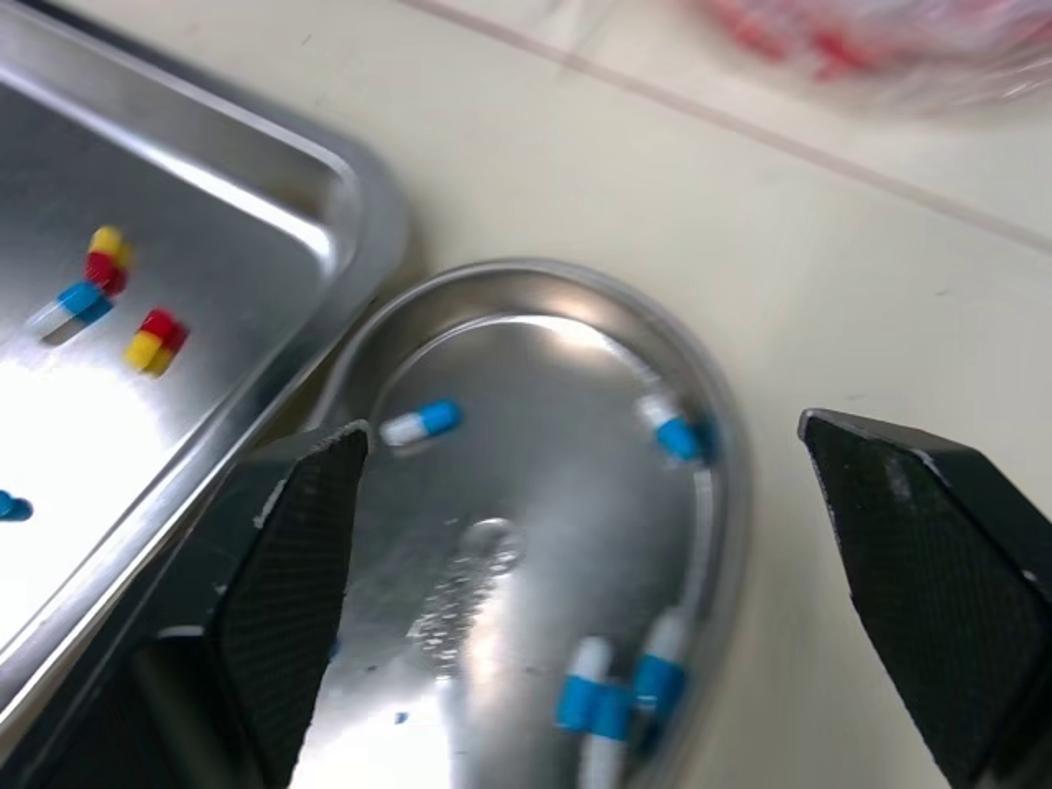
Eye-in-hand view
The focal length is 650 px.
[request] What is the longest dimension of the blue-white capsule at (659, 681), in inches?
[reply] 1
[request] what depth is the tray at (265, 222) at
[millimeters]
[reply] 218
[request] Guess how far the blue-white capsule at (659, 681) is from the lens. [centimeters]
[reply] 14
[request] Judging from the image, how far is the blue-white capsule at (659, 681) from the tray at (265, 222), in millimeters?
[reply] 187
